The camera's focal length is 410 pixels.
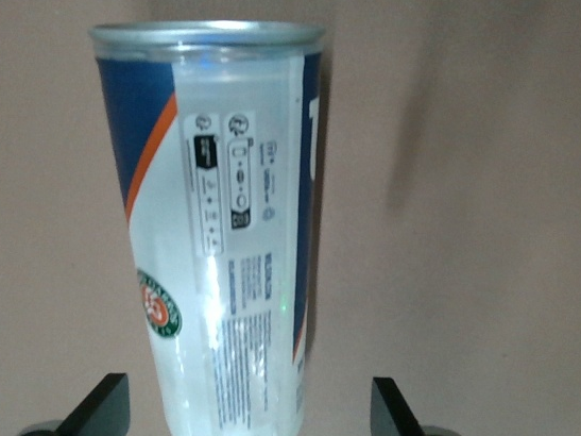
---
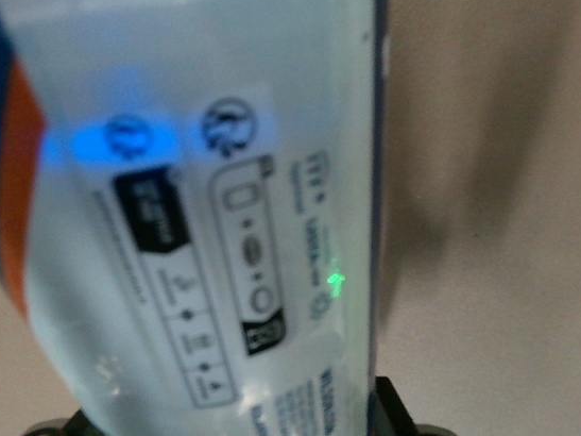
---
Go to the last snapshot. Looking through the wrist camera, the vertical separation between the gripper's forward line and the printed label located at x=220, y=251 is 0.069 meters up.
